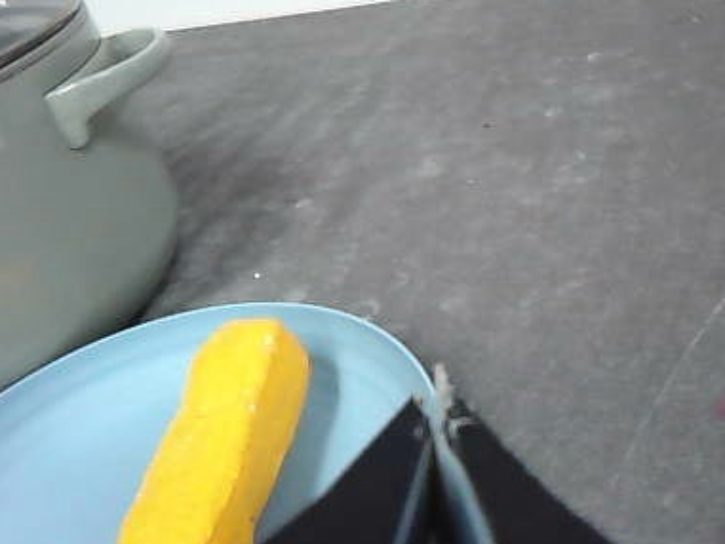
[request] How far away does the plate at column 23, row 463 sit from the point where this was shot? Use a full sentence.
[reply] The estimated depth of the plate at column 23, row 463 from the camera is 0.340 m.
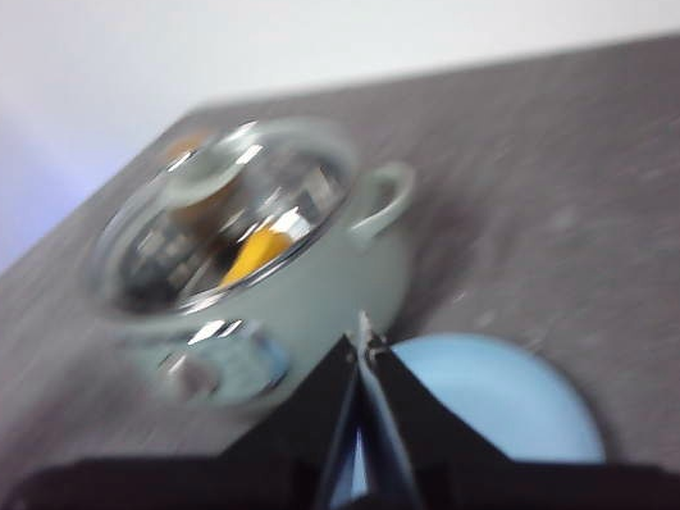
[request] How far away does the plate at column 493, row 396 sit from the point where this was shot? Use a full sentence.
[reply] The estimated depth of the plate at column 493, row 396 from the camera is 0.390 m.
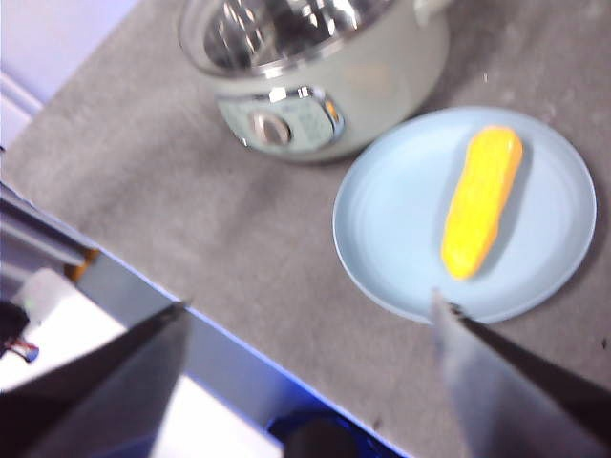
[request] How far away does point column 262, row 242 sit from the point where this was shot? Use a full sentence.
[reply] The estimated depth of point column 262, row 242 from the camera is 0.432 m.
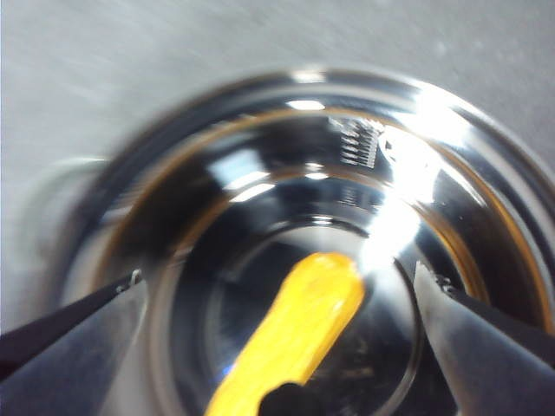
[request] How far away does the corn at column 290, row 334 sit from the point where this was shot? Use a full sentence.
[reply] The estimated depth of the corn at column 290, row 334 from the camera is 0.200 m.
